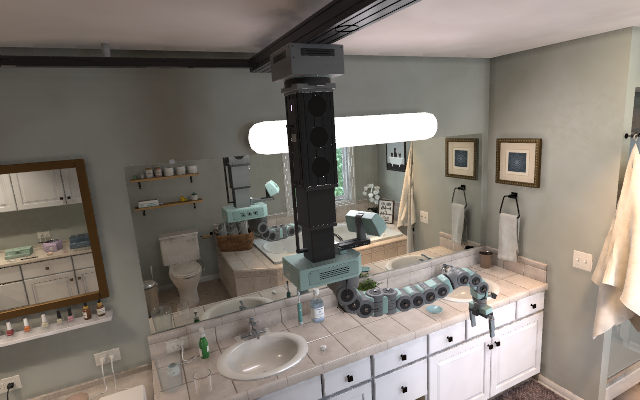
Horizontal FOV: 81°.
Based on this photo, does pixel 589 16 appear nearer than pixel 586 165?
Yes

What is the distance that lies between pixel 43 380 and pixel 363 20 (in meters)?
2.208

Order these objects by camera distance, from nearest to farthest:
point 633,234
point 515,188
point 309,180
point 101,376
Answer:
point 309,180
point 101,376
point 633,234
point 515,188

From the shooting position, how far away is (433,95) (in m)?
2.657

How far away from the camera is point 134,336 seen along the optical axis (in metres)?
2.018

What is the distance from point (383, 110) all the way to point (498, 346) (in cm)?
178.8

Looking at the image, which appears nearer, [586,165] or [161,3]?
[161,3]

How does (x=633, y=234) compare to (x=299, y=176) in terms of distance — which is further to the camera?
(x=633, y=234)

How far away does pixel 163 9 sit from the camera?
126.6cm

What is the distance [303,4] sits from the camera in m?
1.309

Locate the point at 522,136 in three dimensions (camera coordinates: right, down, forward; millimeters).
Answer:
(1457, -457, 2692)

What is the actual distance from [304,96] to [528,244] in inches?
87.08

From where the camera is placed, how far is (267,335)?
7.290ft

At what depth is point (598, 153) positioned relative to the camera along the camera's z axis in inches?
89.06

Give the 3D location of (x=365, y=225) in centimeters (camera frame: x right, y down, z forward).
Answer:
(20.7, 11.6, 170.2)

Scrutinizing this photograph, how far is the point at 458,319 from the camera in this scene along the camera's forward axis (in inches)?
91.30

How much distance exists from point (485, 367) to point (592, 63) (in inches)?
79.78

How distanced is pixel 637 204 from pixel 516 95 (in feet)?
3.412

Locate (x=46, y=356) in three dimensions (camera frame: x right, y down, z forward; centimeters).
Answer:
(-135.4, 77.5, 185.1)

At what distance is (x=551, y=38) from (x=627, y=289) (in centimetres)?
152.5

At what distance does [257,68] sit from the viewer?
1.868 m

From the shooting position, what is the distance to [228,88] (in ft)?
6.691

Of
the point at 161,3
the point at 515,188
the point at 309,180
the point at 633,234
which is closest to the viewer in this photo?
the point at 161,3
